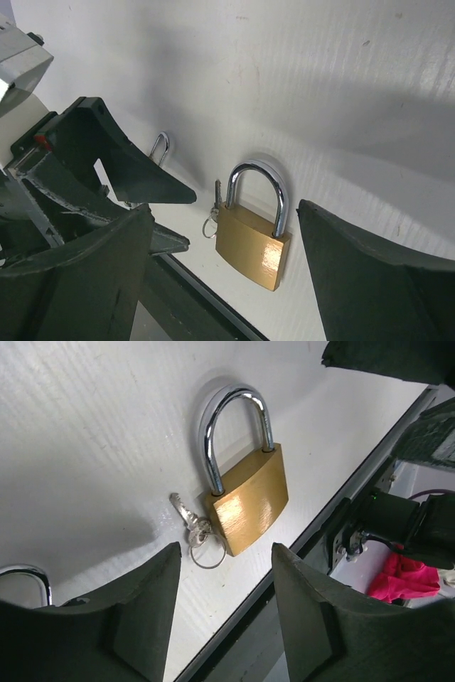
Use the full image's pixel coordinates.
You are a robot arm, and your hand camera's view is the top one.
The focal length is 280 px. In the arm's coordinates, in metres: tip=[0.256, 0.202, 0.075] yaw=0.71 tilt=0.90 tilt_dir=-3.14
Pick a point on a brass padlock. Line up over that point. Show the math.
Brass padlock: at (252, 245)
Spot straight below the gripper: (289, 176)
Gap right in the picture ≈ -0.019 m
Gap up in the picture ≈ -0.057 m
Picture right, in the arm's axes = (cos(yaw), sin(yaw)) = (cos(0.71), sin(0.71)) = (0.758, 0.652)
Picture up, in the arm's axes = (-sin(yaw), cos(yaw)) = (-0.652, 0.758)
Move = gap right × picture right + gap up × picture up = -0.019 × (0.758, 0.652) + (-0.057) × (-0.652, 0.758) = (0.023, -0.056) m
Target = tip + move = (0.256, 0.202) + (0.023, -0.056) = (0.279, 0.146) m
Length of the move = √(0.023² + (-0.056)²) = 0.061 m
Lined up to begin with (within 0.02 m)? 0.061 ≥ 0.02, so no
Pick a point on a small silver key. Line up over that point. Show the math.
Small silver key: at (217, 194)
Spot straight below the gripper: (289, 176)
Gap right in the picture ≈ -0.072 m
Gap up in the picture ≈ -0.035 m
Picture right, in the arm's axes = (cos(yaw), sin(yaw)) = (cos(0.71), sin(0.71)) = (0.758, 0.652)
Picture up, in the arm's axes = (-sin(yaw), cos(yaw)) = (-0.652, 0.758)
Move = gap right × picture right + gap up × picture up = -0.072 × (0.758, 0.652) + (-0.035) × (-0.652, 0.758) = (-0.032, -0.073) m
Target = tip + move = (0.256, 0.202) + (-0.032, -0.073) = (0.224, 0.129) m
Length of the move = √((-0.032)² + (-0.073)²) = 0.080 m
Lined up to begin with (within 0.02 m)? 0.080 ≥ 0.02, so no
